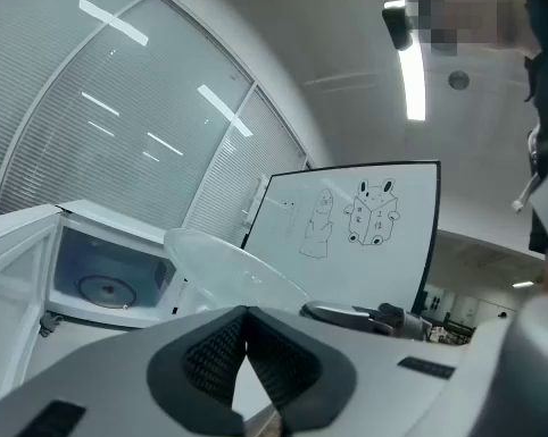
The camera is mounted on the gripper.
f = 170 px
> Which is at less depth: the whiteboard at pixel <348, 219> or the cavity floor at pixel <108, 290>?
the cavity floor
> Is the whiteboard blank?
No, there are drawings on it.
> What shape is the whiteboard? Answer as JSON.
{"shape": "rectangular"}
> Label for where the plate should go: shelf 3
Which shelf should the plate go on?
The plate should go on shelf 3.
> Please determine how far apart the whiteboard at pixel <348, 219> and the cavity floor at pixel <108, 290> are. (in centimetres)
around 104.4 centimetres
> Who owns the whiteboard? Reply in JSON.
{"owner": null, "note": "can't tell from the photo"}
